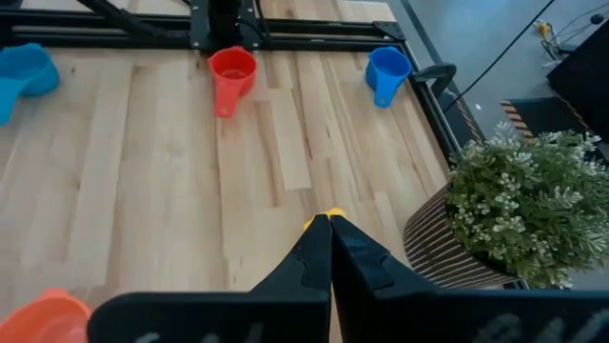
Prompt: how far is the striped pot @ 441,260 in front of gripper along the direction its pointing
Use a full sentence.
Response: The remaining forward travel before the fingers are even with the striped pot @ 441,260 is 8.6in.

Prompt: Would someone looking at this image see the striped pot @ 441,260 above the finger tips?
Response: No.

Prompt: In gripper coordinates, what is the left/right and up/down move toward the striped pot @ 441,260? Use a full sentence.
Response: The alignment correction needed for the striped pot @ 441,260 in the gripper's own frame is 6.2in to the right and 6.9in down.

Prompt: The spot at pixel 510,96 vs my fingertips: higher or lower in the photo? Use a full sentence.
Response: In the photo, the spot at pixel 510,96 appears higher than the fingertips.

